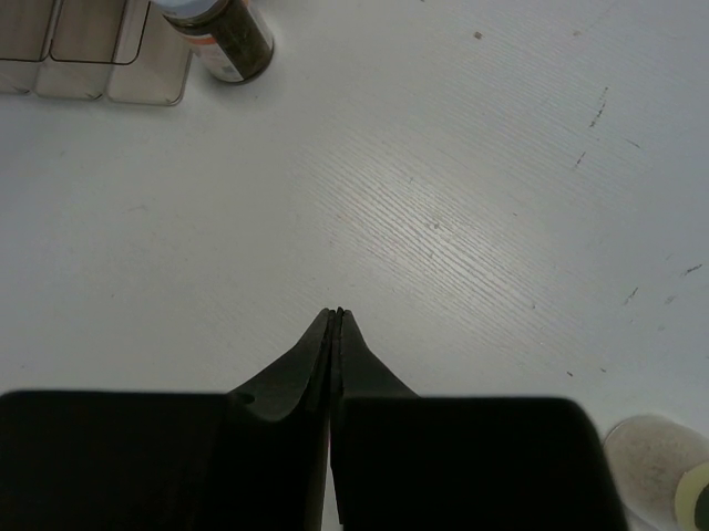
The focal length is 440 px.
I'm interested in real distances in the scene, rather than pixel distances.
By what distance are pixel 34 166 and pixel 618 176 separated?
0.49 metres

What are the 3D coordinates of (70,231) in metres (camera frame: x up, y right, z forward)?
(0.036, -0.251, 0.379)

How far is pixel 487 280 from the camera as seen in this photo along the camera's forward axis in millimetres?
315

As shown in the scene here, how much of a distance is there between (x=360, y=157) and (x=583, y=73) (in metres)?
0.18

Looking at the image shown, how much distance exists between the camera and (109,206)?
1.235 feet

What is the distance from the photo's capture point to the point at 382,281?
328 mm

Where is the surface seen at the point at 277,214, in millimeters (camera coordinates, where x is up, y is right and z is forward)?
(47, -62, 349)

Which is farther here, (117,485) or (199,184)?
(199,184)

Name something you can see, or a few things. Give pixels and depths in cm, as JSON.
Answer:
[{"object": "pale-yellow-lidded jar", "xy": [656, 462], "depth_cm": 26.8}]

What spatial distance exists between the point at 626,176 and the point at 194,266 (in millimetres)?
336

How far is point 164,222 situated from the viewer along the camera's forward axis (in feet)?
1.20

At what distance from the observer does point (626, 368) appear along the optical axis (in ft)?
0.96

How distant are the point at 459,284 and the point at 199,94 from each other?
0.899 feet

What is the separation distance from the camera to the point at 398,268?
0.33 meters

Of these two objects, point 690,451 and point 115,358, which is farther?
point 115,358

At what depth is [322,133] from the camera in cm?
35.2

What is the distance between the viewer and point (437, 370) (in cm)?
31.3

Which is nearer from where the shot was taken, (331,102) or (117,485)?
(117,485)
